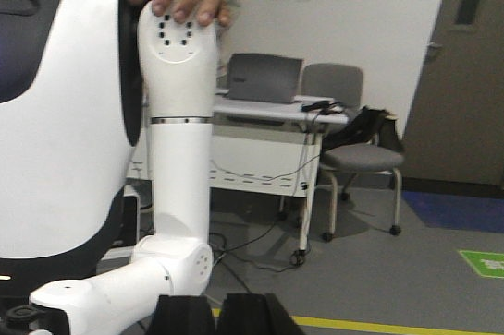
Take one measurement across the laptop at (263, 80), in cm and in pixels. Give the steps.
Real span ≈ 22.4 cm
Endpoints: (262, 100), (266, 54)
Span in the image = √((266 - 262)² + (100 - 54)²) = 46 px
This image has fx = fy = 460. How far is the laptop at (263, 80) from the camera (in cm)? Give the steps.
Distance = focal length × real span / span in the image = 460 × 22.4 / 46 = 224.0 cm
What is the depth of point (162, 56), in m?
0.574
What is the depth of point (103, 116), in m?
0.571
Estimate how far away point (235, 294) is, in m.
0.111
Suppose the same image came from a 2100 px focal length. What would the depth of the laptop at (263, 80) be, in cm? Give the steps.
Distance = focal length × real span / span in the image = 2100 × 22.4 / 46 = 1022.6 cm
